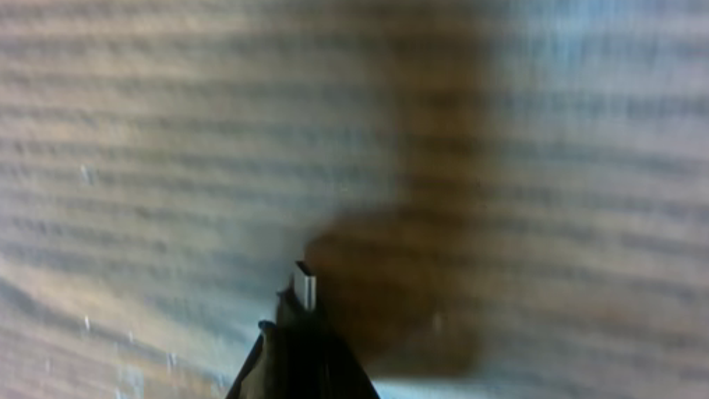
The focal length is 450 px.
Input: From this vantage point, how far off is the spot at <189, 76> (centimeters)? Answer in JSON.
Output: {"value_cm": 8.8}
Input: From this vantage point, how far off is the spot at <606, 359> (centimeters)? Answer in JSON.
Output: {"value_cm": 9.1}
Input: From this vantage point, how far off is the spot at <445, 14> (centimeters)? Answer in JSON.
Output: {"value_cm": 7.9}
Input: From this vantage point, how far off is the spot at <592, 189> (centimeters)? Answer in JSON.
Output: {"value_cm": 8.3}
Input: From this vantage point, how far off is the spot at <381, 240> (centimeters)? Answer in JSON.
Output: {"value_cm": 9.1}
